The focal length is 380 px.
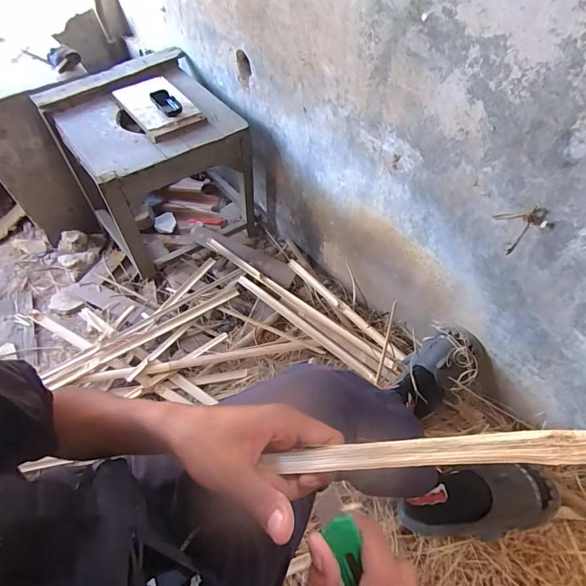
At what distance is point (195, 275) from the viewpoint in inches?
46.68

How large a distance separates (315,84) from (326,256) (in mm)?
508

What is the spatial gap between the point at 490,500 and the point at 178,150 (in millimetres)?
1015

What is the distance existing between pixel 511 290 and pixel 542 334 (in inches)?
4.00

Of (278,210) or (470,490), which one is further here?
(278,210)

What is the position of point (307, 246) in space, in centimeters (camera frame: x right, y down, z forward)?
(4.8, -15.4, 126.1)

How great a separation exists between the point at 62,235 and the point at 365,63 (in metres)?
1.12

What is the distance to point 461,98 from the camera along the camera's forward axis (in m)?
0.60

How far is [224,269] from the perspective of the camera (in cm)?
125.5

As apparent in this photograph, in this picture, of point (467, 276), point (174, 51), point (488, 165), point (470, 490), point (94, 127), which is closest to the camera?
point (488, 165)

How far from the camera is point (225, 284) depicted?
118.5 cm

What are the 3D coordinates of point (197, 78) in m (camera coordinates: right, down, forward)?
(-0.290, -0.651, 1.160)

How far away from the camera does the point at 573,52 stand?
46.7 cm

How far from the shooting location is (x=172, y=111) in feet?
3.31

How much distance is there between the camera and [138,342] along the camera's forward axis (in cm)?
104.1

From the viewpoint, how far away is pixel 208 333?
1.12m

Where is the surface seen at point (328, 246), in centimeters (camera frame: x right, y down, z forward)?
(10.8, -14.2, 116.5)

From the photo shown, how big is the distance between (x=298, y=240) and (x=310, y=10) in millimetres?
645

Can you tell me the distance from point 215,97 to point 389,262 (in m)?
0.70

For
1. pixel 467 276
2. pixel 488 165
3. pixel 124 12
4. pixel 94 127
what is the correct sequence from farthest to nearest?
pixel 124 12 > pixel 94 127 > pixel 467 276 > pixel 488 165

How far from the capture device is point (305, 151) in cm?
98.7

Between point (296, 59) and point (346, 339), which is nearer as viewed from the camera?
point (296, 59)

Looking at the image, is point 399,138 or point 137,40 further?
point 137,40
